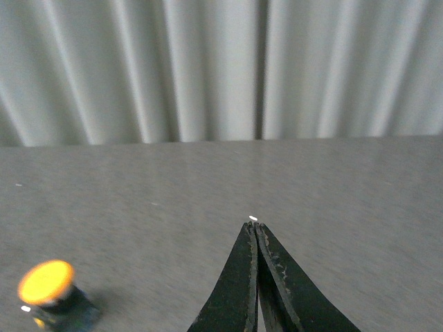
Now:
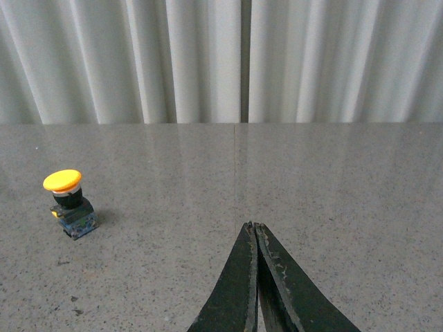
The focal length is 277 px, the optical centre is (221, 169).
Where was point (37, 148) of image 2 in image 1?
[18, 184]
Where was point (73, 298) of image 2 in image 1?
out of view
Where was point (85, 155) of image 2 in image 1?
[77, 196]
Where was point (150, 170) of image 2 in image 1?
[157, 218]
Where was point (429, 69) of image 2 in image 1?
out of view
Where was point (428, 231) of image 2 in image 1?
out of view
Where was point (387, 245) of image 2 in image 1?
out of view
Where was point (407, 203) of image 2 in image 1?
out of view
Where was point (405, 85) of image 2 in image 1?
out of view
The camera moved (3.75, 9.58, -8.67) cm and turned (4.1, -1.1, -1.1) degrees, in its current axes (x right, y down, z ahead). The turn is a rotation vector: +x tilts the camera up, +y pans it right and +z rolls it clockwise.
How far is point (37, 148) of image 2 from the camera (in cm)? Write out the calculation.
In image 1: (18, 184)
Lens distortion: small
With the camera's turn undone = (18, 184) rotated by (-4.1, 1.1, 1.1) degrees = (24, 200)
Disparity in y = 200 - 148 = 52 px
Pixels from centre = 200 - 169 = 31 px
Depth = (focal length * move down - pixels from centre * move ahead) / disparity = (277 * 9.58 - 31 * (-8.67)) / 52 = (2653.66 - (-268.77)) / 52 = 2922.43 / 52 = 56.2 cm
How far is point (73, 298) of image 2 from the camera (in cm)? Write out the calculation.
In image 1: out of view, so can't triangulate
Estimated depth ~ 26.5 cm
